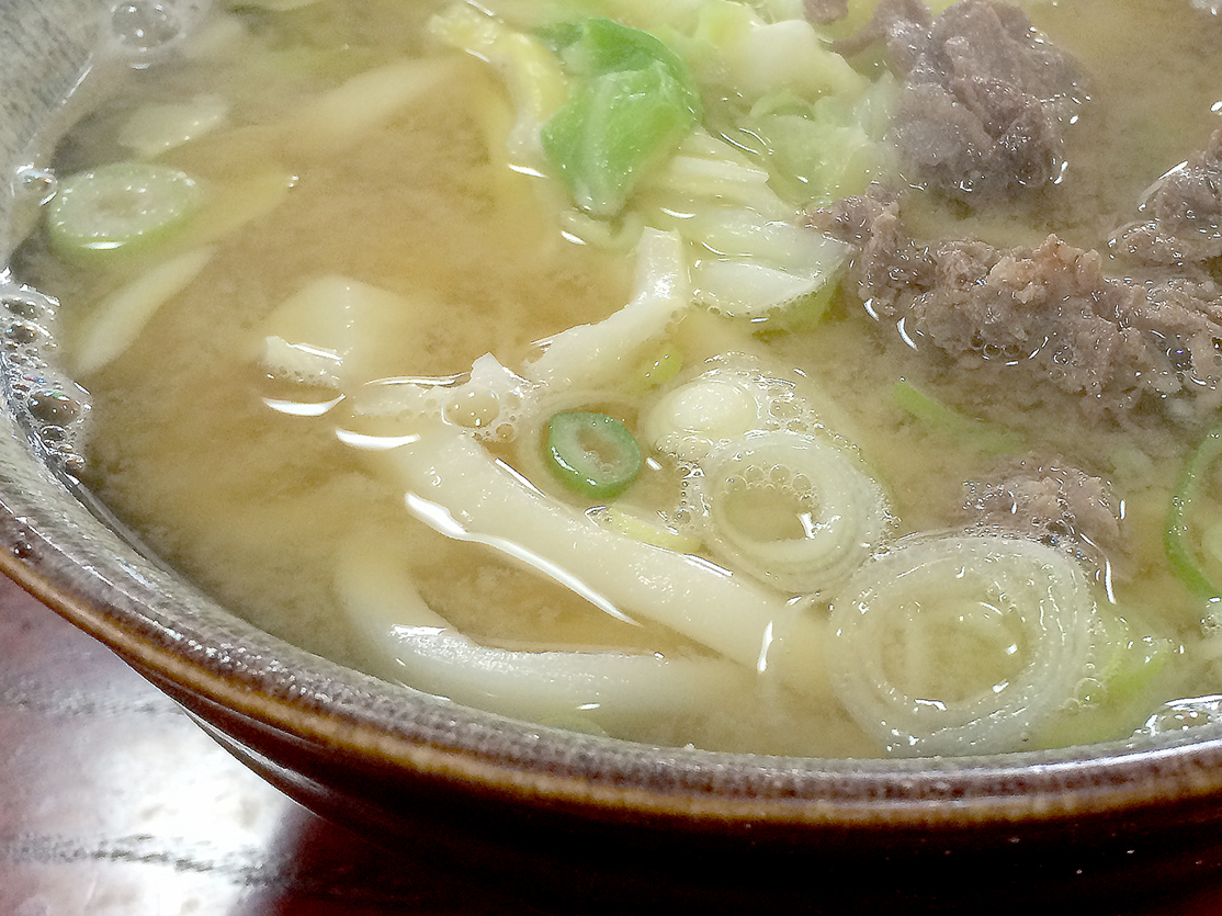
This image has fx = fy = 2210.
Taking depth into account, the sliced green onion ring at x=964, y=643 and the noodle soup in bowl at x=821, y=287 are 4.6 centimetres apart.
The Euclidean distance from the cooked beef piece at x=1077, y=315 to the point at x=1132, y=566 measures 2.7 centimetres.
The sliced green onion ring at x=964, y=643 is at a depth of 18.1 centimetres.
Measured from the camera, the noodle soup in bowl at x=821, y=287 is 21.3 centimetres away.
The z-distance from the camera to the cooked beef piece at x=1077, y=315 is 20.5 centimetres.
